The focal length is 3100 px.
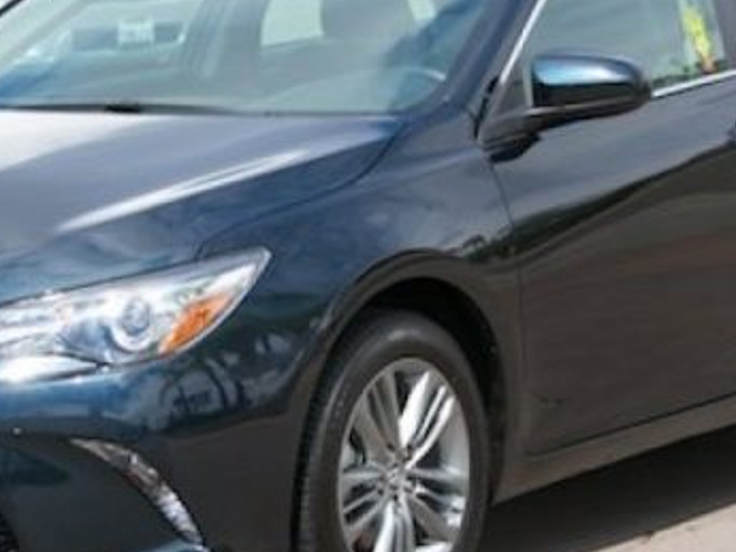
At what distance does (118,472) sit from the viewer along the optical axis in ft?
20.0

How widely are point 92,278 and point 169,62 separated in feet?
4.44

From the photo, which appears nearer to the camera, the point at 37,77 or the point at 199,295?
the point at 199,295

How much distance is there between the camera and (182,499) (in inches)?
242

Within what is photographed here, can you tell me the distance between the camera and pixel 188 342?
616 cm

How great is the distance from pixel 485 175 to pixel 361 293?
1.88ft

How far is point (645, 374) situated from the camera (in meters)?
7.32

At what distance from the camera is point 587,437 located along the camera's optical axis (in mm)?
7206

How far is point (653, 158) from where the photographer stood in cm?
736

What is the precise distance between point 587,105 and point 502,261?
47 centimetres

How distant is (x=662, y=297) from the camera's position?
7350 millimetres

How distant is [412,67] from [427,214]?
0.57m

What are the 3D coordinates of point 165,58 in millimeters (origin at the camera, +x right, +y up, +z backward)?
(-489, 525, -7480)

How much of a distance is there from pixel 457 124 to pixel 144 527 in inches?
52.2

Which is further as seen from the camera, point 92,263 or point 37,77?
point 37,77

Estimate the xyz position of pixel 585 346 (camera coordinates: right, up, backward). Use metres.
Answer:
(0.50, -0.16, -7.13)

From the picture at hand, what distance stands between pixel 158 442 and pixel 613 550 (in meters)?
1.72

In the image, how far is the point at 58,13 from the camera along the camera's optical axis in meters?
7.96

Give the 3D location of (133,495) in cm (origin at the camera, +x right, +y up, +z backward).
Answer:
(-46, -44, -612)

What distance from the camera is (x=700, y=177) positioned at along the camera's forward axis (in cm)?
748
